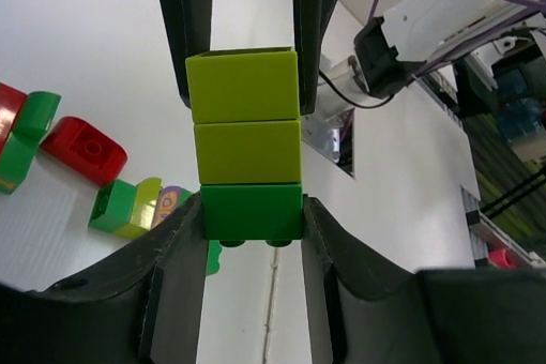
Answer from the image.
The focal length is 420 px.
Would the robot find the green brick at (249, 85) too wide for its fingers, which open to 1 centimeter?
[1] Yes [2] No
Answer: 1
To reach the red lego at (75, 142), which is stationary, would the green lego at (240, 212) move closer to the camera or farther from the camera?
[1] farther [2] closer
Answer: 1
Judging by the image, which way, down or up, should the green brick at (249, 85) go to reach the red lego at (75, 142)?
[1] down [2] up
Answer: 1
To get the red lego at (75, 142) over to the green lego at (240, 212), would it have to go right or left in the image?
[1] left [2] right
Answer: 2
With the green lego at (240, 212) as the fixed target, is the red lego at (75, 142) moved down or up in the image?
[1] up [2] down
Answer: 2
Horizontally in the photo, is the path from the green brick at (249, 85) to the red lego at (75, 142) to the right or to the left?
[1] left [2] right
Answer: 1
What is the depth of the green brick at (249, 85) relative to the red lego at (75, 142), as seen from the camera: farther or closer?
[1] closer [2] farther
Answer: 1
